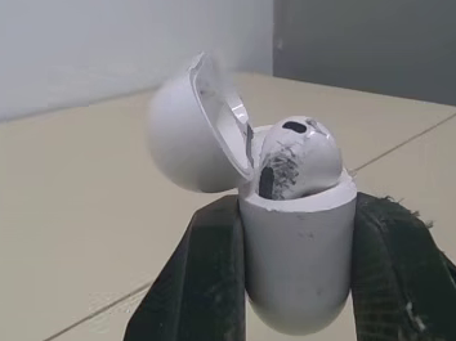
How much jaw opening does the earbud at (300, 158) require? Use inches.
I'd say 0.5 in.

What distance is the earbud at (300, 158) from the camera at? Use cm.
Approximately 8.0 cm.

